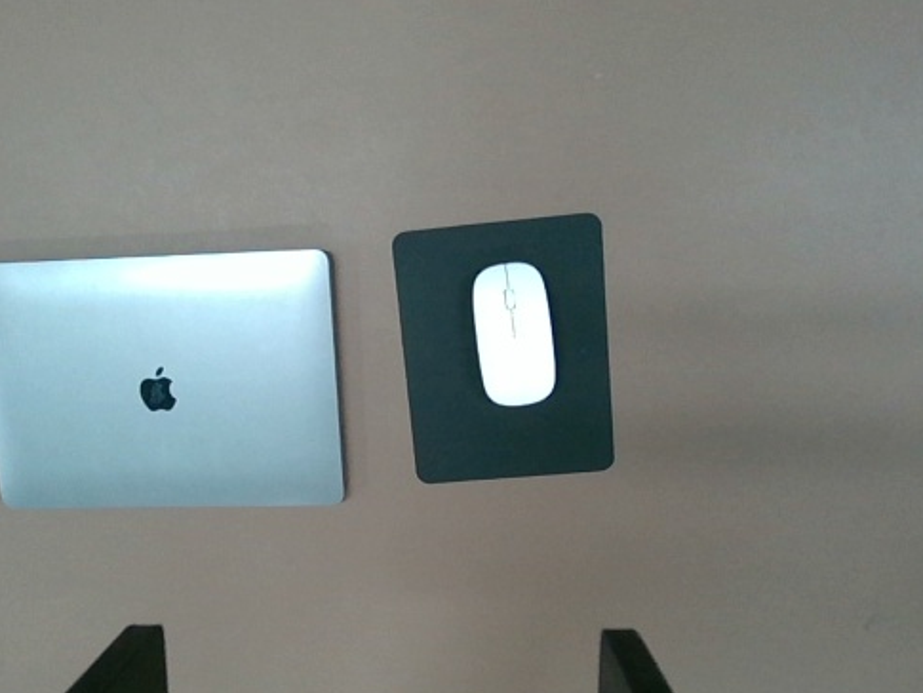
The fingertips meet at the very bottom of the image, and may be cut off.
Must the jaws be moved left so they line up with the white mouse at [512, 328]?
No.
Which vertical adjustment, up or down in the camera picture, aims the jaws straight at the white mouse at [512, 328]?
Up.
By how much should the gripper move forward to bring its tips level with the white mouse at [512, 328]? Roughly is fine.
42 cm.
